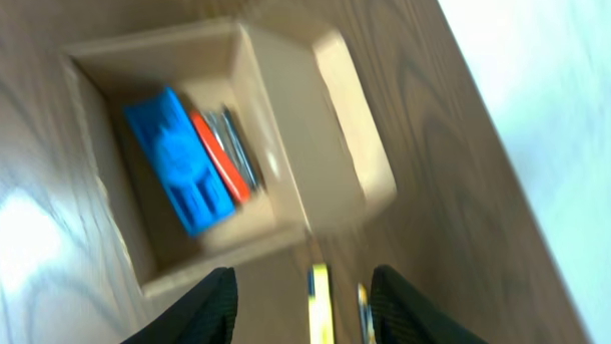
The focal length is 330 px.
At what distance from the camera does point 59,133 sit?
0.31 meters

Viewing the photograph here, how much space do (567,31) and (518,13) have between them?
0.06 meters

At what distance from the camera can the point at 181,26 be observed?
362 mm

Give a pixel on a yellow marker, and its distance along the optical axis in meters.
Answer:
(320,312), 0.350 meters

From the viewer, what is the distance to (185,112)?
0.35 metres

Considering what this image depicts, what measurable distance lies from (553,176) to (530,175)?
0.03 meters

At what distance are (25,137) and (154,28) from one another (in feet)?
0.55

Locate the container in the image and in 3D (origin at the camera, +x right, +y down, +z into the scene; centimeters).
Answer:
(283, 121), at (-1.9, -4.5, 29.0)

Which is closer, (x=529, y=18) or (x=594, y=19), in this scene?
(x=594, y=19)

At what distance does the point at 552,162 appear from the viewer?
0.43 metres

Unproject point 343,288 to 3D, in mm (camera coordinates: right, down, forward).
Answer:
(43, 134, 376)

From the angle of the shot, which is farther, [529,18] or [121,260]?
[529,18]

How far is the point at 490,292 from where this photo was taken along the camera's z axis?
0.43 m

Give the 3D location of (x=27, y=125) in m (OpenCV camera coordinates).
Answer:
(-0.268, -0.044, 0.306)

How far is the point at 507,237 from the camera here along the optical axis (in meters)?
0.46

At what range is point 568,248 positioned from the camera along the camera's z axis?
1.494 ft

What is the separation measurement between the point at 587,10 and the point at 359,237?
350mm

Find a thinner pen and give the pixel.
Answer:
(363, 314)

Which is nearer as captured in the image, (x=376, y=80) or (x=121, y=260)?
(x=121, y=260)

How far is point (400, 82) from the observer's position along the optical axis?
43.7 cm
